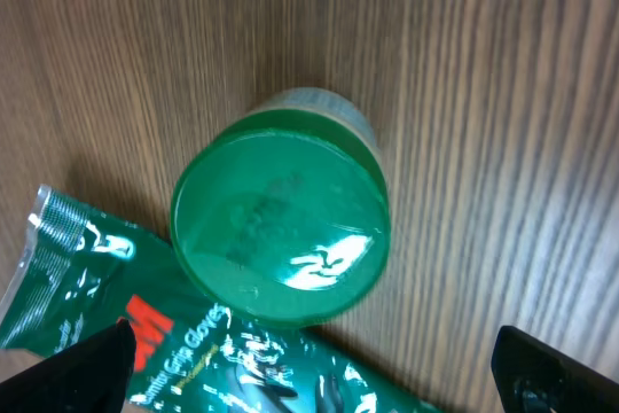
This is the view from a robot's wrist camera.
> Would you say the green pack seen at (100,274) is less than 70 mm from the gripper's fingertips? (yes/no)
no
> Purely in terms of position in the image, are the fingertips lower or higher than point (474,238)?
lower
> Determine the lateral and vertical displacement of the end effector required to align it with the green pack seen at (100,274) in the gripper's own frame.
124 mm to the left / 54 mm down
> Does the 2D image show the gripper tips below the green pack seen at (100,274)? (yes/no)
yes
